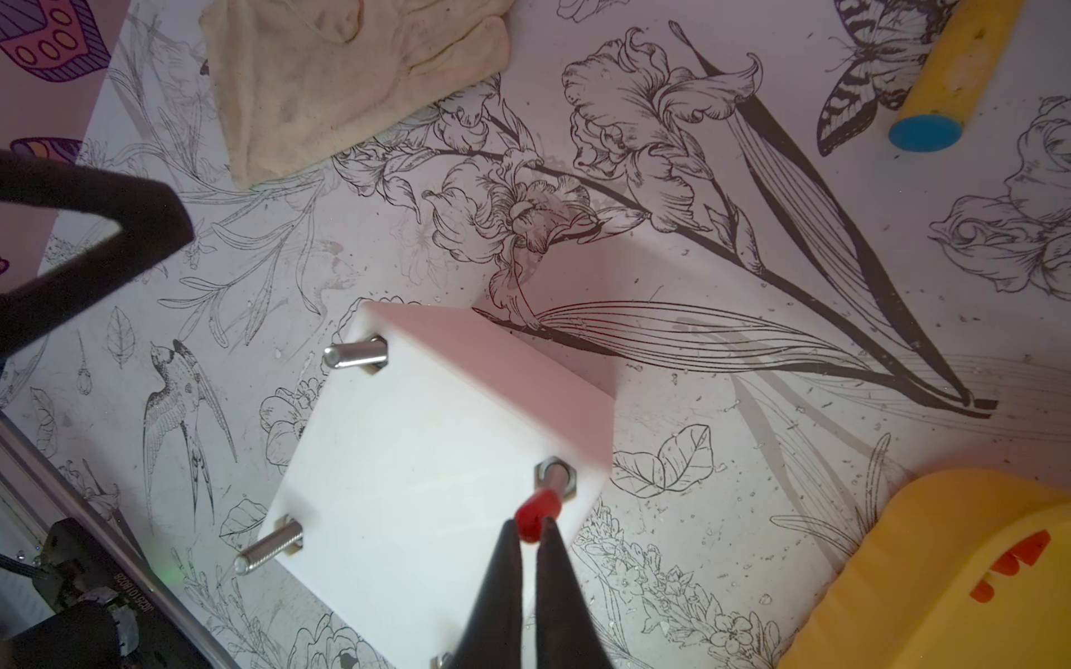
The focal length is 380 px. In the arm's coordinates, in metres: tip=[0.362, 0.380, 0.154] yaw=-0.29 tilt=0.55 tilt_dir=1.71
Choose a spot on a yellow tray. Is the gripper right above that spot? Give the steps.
Yellow tray: pixel (950, 593)
Spot straight below the gripper: (549, 496)
Gap right in the picture ≈ 0.138 m
Gap up in the picture ≈ -0.037 m
Picture right, in the arm's axes = (cos(yaw), sin(yaw)) = (cos(-0.29), sin(-0.29)) = (0.958, -0.286)
Picture up, in the arm's axes = (-sin(yaw), cos(yaw)) = (0.286, 0.958)
Move = gap right · picture right + gap up · picture up = 0.138 · (0.958, -0.286) + (-0.037) · (0.286, 0.958) = (0.122, -0.075) m
Target = tip + move = (0.362, 0.380) + (0.122, -0.075) = (0.484, 0.305) m
Length of the move = √(0.122² + (-0.075)²) = 0.143 m
Lined up (within 0.02 m)? 0.143 ≥ 0.02, so no
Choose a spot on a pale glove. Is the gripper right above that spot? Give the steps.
Pale glove: pixel (321, 71)
Spot straight below the gripper: (549, 496)
Gap right in the picture ≈ -0.182 m
Gap up in the picture ≈ 0.223 m
Picture right, in the arm's axes = (cos(yaw), sin(yaw)) = (cos(-0.29), sin(-0.29)) = (0.958, -0.286)
Picture up, in the arm's axes = (-sin(yaw), cos(yaw)) = (0.286, 0.958)
Move = gap right · picture right + gap up · picture up = -0.182 · (0.958, -0.286) + 0.223 · (0.286, 0.958) = (-0.111, 0.266) m
Target = tip + move = (0.362, 0.380) + (-0.111, 0.266) = (0.251, 0.646) m
Length of the move = √((-0.111)² + 0.266²) = 0.288 m
Lined up (within 0.02 m)? 0.288 ≥ 0.02, so no
